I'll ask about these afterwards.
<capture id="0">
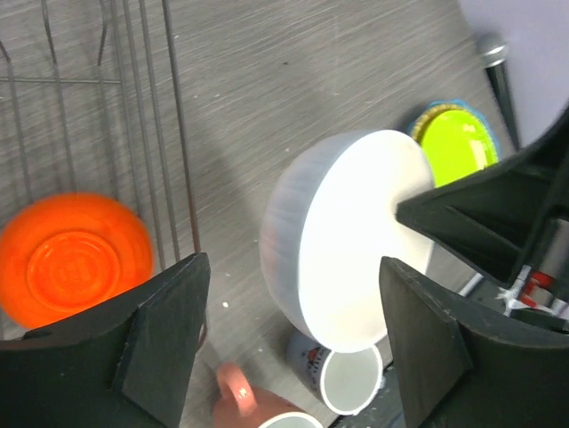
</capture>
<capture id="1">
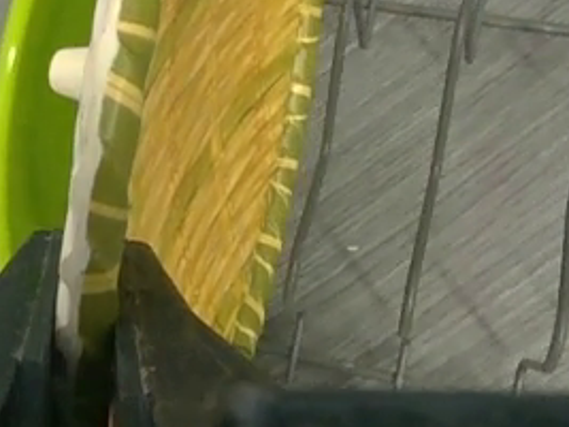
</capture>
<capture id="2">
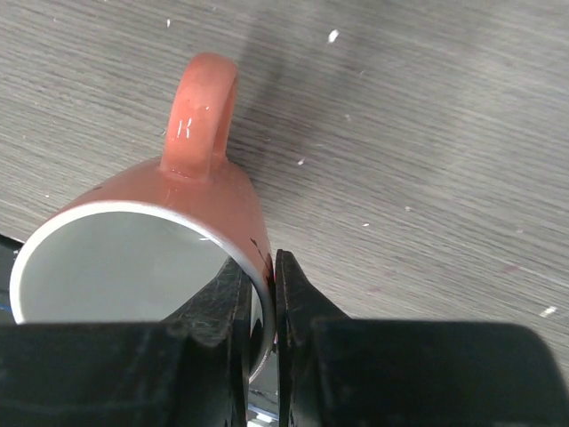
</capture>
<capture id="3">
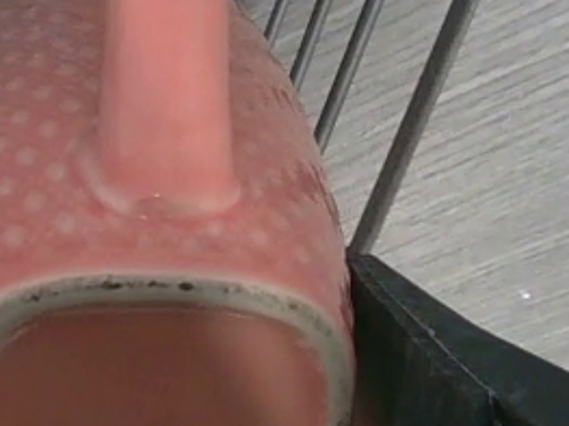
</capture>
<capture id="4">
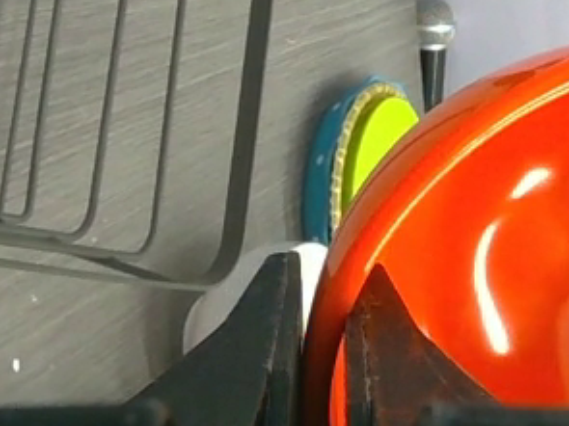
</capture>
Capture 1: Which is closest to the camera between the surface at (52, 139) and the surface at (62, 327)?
surface at (62, 327)
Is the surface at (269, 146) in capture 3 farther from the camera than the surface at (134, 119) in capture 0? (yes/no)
no
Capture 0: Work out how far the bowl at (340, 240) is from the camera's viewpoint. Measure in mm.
196
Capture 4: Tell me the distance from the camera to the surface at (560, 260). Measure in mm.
162
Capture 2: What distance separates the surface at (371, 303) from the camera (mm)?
233
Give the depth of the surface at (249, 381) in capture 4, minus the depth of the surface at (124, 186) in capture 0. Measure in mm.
-255
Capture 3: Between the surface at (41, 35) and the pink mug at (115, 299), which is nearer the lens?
pink mug at (115, 299)
